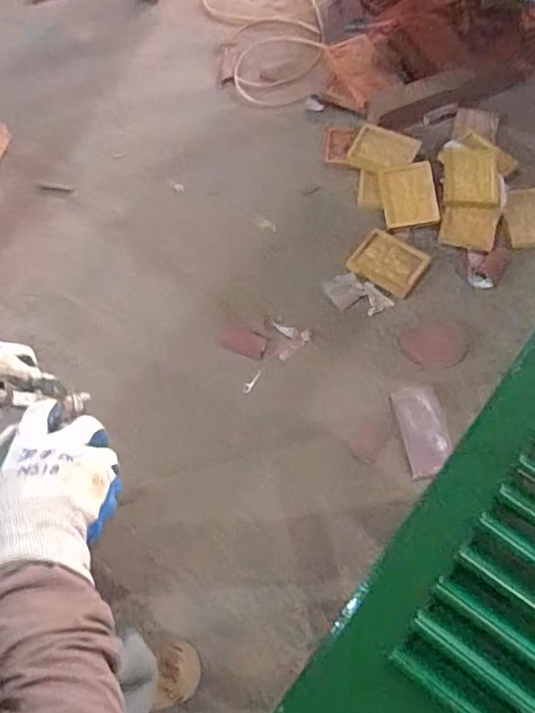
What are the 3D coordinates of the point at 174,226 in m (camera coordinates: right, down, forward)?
(-0.257, -0.356, 1.655)

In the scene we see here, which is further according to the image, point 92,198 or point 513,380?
point 92,198

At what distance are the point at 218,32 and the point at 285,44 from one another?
0.23 m

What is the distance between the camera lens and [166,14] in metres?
2.02

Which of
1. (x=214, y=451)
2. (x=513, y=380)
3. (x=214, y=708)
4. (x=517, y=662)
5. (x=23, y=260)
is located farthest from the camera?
(x=23, y=260)

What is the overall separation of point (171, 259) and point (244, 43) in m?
0.83

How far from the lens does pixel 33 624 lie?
33.6cm

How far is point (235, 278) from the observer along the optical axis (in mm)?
1573

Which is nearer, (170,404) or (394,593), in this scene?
(394,593)

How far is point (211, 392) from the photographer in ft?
4.80

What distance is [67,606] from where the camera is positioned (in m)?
0.35

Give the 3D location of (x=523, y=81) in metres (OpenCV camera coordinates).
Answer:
(0.717, -0.770, 1.781)

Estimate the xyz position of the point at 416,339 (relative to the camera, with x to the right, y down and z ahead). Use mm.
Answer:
(357, -38, 1478)

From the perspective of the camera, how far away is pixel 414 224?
5.275ft

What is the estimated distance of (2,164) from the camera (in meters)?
1.73

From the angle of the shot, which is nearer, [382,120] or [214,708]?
[214,708]

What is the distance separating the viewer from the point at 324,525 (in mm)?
1304

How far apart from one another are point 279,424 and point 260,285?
1.217 ft

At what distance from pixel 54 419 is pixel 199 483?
920 mm

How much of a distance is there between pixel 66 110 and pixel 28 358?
1534mm

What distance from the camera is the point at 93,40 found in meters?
2.02

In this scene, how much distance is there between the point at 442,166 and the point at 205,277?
68.6cm

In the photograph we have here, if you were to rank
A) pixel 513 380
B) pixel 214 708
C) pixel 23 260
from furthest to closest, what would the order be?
pixel 23 260 → pixel 214 708 → pixel 513 380
